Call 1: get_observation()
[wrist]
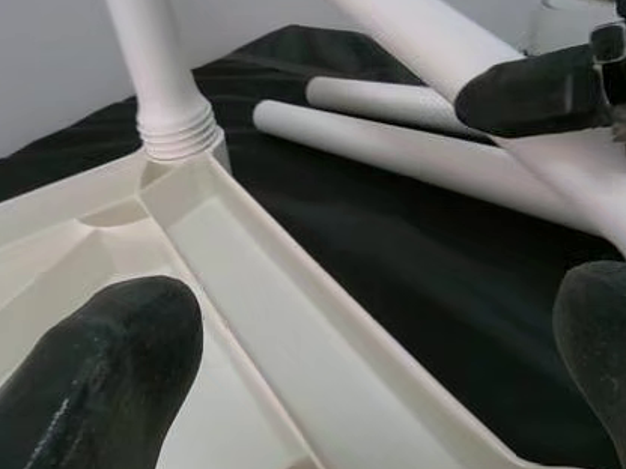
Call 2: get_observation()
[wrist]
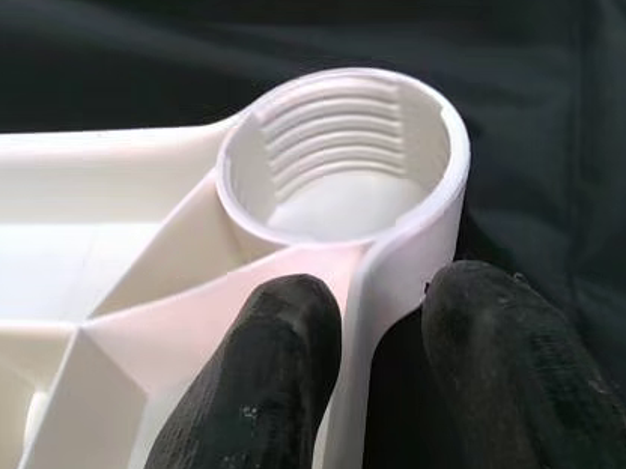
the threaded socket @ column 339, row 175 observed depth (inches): 7
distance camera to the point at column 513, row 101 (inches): 8
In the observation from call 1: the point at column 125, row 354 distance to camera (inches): 3
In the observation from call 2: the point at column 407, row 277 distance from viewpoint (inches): 6
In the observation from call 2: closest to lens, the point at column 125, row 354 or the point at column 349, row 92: point at column 125, row 354
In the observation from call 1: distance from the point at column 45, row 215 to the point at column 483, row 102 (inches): 10
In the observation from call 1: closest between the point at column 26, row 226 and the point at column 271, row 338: point at column 271, row 338
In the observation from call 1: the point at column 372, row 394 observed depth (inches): 9
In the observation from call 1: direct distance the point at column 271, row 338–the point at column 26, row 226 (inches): 7
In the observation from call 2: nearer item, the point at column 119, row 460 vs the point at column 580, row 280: point at column 119, row 460
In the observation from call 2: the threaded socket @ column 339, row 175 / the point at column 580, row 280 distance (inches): 3
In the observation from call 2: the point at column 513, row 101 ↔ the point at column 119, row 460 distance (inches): 6
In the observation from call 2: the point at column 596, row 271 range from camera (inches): 6
